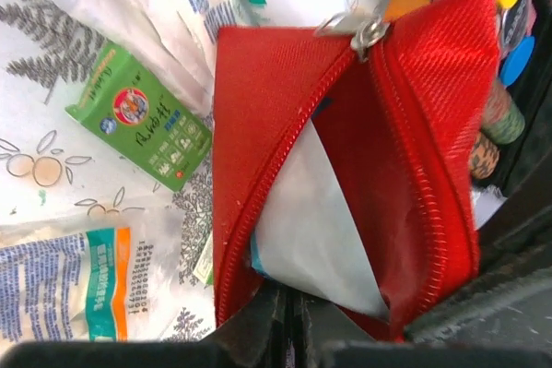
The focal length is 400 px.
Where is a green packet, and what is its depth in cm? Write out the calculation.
Pixel: (127, 109)
Opposite edges: (90, 77), (202, 159)
Size in pixels = √((202 - 90)² + (159 - 77)²) = 139 px
True size ≈ 5.9 cm
Depth = focal length · true size / size in pixels = 400 · 5.9 / 139 = 17.0 cm
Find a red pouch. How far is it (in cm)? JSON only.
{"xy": [396, 124], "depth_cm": 8.5}
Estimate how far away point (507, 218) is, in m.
0.086
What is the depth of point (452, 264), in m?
0.081
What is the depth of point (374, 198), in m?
0.110
